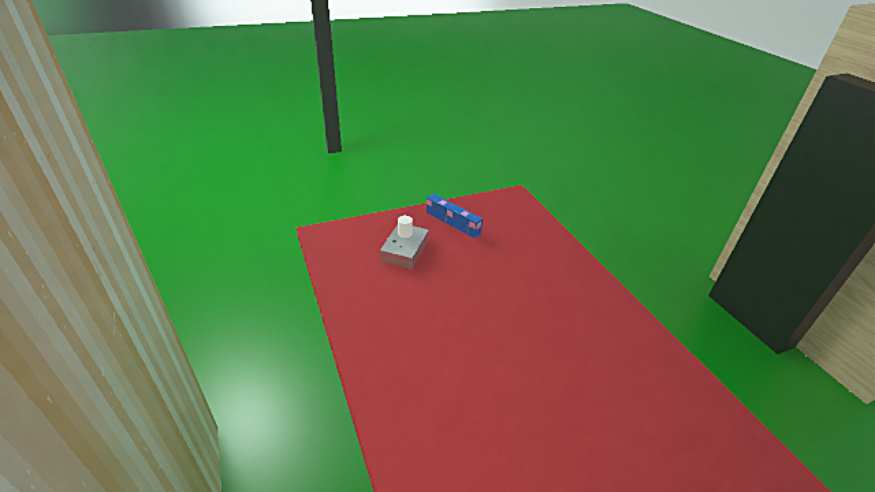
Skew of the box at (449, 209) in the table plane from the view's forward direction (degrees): 51
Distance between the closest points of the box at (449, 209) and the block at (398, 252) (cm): 7.6
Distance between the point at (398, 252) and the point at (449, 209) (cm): 17.7
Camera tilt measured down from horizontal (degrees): 38
